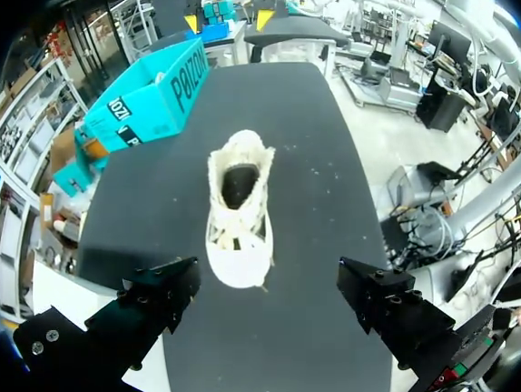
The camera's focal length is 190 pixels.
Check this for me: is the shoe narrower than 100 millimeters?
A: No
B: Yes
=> B
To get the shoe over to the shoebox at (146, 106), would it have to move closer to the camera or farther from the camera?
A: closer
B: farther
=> B
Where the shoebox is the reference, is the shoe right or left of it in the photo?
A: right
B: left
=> A
